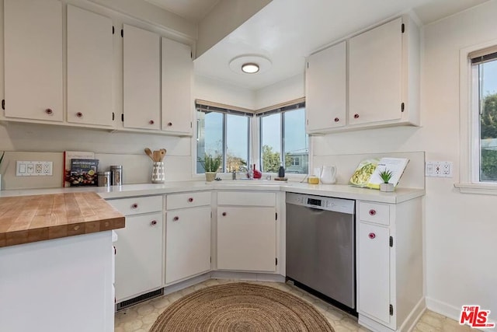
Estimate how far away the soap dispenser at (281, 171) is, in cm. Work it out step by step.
Endpoints: (281, 162), (281, 178)
True size ≈ 19.7 cm
Apparent size = 178 − 162 = 16 px
Focal length ≈ 240 px
Distance from the camera = focal length × true size / apparent size = 240 × 19.7 / 16 = 295.5 cm
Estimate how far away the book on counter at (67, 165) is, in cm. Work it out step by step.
Endpoints: (68, 150), (68, 186)
True size ≈ 29.9 cm
Apparent size = 186 − 150 = 36 px
Distance from the camera = focal length × true size / apparent size = 240 × 29.9 / 36 = 199.3 cm
